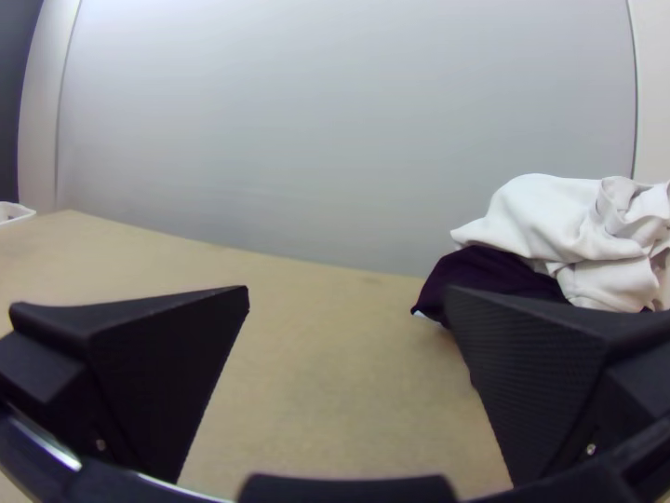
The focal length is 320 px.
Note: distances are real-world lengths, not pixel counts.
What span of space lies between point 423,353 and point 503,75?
0.57 metres

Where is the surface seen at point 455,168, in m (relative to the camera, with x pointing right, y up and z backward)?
(0.247, 0.167, -0.606)

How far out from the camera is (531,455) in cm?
5.4

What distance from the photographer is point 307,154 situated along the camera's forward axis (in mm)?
662

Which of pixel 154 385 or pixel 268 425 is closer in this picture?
pixel 154 385

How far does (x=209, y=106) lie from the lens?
2.219ft

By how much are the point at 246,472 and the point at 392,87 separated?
663 mm

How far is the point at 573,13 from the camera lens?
426mm

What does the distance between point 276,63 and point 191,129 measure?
10.76 inches

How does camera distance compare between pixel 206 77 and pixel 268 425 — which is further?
pixel 206 77

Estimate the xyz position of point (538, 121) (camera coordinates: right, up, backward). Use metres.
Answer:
(0.432, 0.265, -0.536)

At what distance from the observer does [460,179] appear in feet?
2.00

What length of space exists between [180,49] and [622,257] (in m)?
0.96

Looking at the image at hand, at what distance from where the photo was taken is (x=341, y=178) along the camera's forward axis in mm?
661

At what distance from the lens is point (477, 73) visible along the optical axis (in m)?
0.54

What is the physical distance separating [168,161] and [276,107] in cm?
33.7

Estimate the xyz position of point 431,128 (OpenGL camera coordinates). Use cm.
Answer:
(19.6, 24.8, -59.4)

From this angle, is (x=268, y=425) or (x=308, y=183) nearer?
(x=268, y=425)

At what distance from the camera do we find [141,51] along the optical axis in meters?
0.68

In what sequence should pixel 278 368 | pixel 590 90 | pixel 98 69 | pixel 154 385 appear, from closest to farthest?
pixel 154 385 → pixel 278 368 → pixel 590 90 → pixel 98 69

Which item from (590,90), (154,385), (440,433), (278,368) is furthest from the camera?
(590,90)

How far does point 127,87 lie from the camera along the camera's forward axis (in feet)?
2.34

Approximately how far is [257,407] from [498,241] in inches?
10.52
